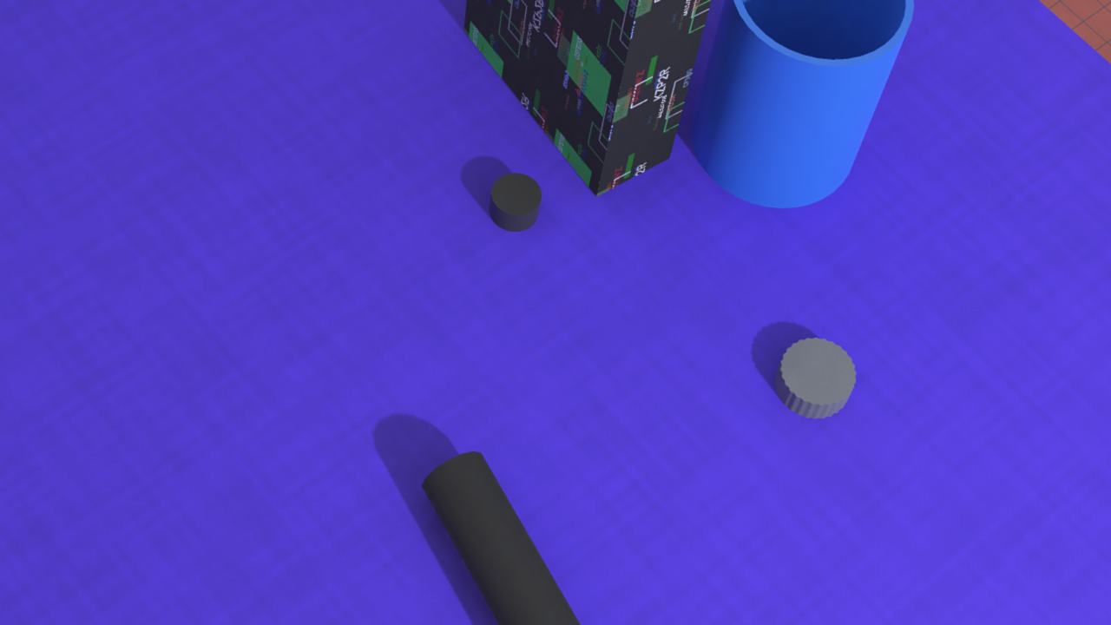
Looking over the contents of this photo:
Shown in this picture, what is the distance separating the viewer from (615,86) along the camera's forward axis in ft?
2.361

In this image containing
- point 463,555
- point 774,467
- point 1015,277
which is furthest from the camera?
point 1015,277

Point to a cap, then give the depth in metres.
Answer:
(515,202), 0.761 metres

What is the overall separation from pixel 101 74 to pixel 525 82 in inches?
6.75

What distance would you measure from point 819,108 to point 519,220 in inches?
4.89

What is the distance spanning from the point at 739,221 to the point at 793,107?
0.224ft

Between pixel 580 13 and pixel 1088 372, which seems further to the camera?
pixel 1088 372

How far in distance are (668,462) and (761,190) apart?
0.407ft

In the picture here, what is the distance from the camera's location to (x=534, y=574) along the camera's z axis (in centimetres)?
67.0

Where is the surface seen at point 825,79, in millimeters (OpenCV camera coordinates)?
(99, -85, 713)

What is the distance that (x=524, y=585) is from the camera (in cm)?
66.7

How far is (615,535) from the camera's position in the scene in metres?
0.708

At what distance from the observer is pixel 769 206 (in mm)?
786

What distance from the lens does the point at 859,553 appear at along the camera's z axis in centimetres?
71.4

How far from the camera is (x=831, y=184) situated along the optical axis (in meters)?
0.785

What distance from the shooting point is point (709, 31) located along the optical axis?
0.829m

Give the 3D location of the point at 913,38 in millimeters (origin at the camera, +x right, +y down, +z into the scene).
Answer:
(154, -118, 839)

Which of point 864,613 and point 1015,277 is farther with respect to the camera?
point 1015,277
